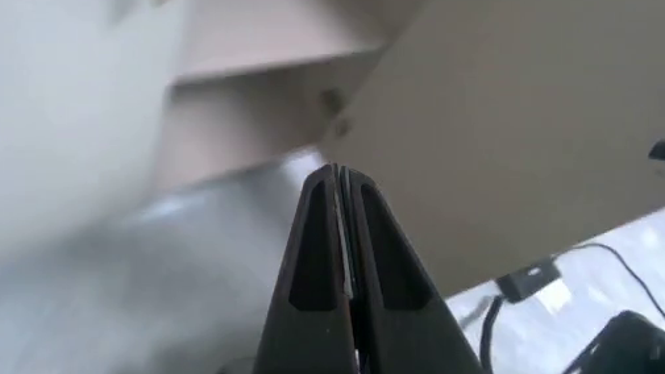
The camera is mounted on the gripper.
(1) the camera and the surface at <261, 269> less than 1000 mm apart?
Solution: yes
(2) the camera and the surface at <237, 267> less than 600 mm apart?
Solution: no
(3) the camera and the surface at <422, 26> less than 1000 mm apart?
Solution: yes
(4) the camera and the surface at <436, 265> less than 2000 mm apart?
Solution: yes
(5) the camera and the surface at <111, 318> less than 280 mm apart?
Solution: no
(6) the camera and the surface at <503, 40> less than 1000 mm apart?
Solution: yes
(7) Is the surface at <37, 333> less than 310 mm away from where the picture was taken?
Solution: no
